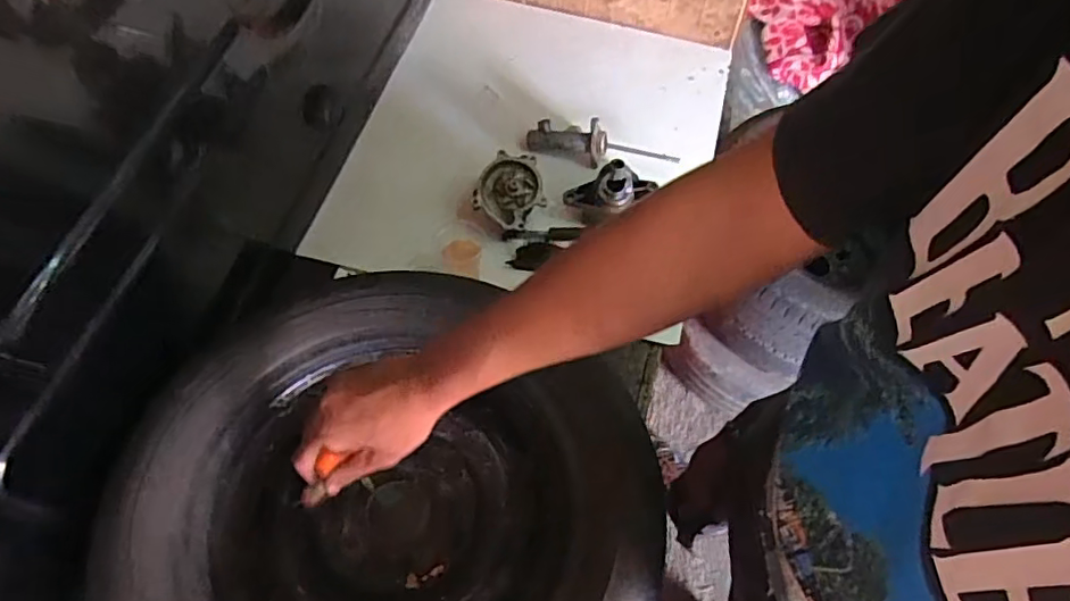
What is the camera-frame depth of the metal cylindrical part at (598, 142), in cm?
103.5
